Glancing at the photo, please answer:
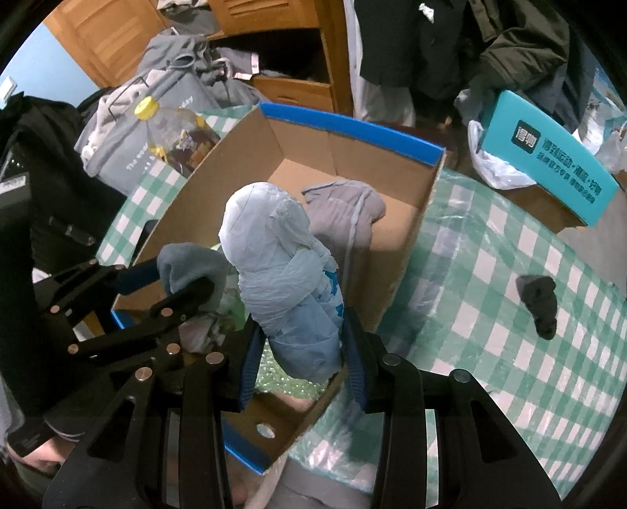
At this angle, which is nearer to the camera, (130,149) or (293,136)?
(293,136)

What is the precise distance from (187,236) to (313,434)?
0.270 metres

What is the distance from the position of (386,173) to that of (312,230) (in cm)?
11.0

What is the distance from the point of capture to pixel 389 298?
14.6cm

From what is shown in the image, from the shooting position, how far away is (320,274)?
0.332 feet

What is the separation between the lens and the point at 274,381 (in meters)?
0.221

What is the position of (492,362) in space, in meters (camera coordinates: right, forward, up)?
(0.224, 0.199, -0.130)

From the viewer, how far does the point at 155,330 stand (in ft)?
0.344

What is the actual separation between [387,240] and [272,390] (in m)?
0.212

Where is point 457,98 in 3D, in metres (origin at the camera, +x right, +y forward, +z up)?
(0.365, 0.398, 0.366)

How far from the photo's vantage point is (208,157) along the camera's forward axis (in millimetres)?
243

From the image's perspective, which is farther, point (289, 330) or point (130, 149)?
point (130, 149)

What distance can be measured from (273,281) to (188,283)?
8.6cm

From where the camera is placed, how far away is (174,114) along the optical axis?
0.774ft

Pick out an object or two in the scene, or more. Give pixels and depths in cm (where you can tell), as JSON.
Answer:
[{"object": "pale blue bundled plastic bag", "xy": [282, 274], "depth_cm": 9.3}, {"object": "small dark sock", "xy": [537, 298]}, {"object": "green checked tablecloth", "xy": [490, 274], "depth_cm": 22.7}]

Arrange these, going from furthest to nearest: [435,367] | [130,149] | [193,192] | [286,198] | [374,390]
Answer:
[130,149] → [193,192] → [435,367] → [286,198] → [374,390]

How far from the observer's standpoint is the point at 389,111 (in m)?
0.611

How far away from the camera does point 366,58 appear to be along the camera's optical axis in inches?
14.61
